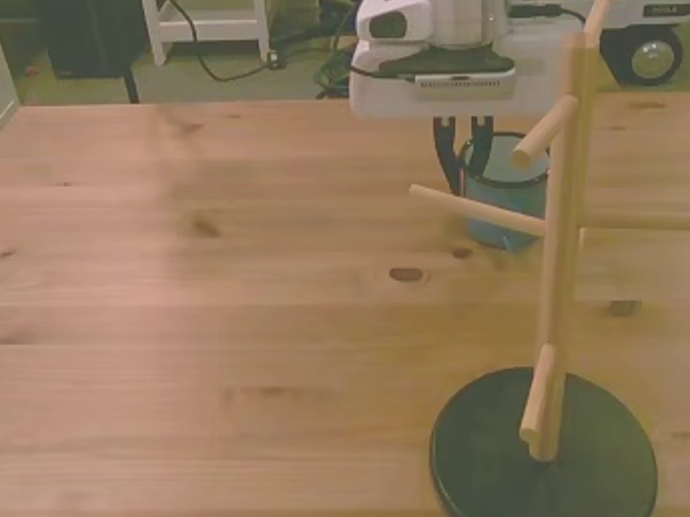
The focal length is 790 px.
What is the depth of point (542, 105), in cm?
68.5
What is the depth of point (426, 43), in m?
0.671
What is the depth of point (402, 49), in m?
0.662
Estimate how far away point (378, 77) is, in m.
0.689
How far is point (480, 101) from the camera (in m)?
0.689
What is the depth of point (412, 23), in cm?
64.1
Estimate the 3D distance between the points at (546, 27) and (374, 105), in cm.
16.3
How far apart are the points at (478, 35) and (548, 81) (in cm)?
8.2
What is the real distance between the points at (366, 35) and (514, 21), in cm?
12.6
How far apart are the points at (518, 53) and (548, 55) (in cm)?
2.5
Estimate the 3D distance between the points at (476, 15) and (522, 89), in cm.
8.9
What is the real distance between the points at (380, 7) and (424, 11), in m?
0.040
